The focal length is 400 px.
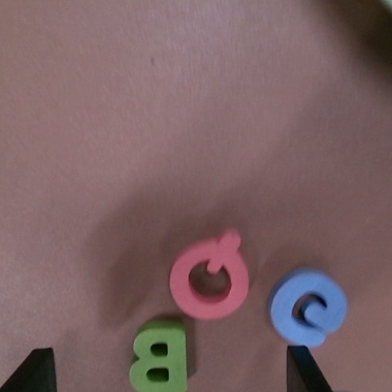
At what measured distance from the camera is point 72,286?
173 mm

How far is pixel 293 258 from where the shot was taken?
171 millimetres

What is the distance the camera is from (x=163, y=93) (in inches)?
6.37

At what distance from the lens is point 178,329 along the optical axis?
0.169 metres

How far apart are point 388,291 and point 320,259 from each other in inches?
1.34

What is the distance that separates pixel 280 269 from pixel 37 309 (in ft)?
0.355

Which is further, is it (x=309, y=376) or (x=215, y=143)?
(x=215, y=143)

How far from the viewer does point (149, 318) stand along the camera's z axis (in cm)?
17.5

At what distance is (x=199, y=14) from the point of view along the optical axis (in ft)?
0.518

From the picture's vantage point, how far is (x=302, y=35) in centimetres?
15.8

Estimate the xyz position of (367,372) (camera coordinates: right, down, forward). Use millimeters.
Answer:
(78, 81, 178)

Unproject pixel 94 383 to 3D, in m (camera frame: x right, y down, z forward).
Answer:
(-0.046, 0.086, 0.179)

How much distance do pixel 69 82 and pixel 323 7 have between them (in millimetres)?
104

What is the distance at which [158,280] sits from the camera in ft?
0.565

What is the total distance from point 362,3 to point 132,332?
0.541 ft

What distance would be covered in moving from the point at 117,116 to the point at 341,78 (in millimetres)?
91

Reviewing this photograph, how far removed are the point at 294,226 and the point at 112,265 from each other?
0.079 meters

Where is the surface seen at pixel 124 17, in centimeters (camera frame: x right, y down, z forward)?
(-2.8, -7.0, 15.8)

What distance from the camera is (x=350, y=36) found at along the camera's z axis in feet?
0.514

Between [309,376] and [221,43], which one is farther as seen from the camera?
[221,43]
